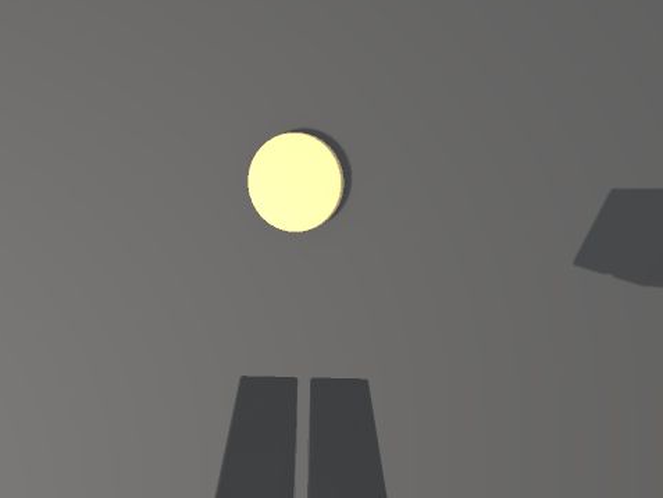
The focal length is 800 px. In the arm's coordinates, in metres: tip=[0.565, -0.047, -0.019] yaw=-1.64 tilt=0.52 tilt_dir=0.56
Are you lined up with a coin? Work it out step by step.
Coin: at (295, 181)
Where the gripper would land: (380, 337)
Error right in the image ≈ -0.018 m
Error up in the image ≈ 0.031 m
Image right, in the arm's axes = (cos(yaw), sin(yaw)) = (cos(-1.64), sin(-1.64)) = (-0.069, -0.998)
Image up, in the arm's axes = (-sin(yaw), cos(yaw)) = (0.998, -0.069)
Move = error right * image right + error up * image up = -0.018 * (-0.069, -0.998) + 0.031 * (0.998, -0.069) = (0.032, 0.016) m
New position = tip + move = (0.565, -0.047) + (0.032, 0.016) = (0.597, -0.031) m
Length of the move = sqrt(0.032^2 + 0.016^2) = 0.036 m
Lined up (within 0.02 m)? 0.036 >= 0.02, so no
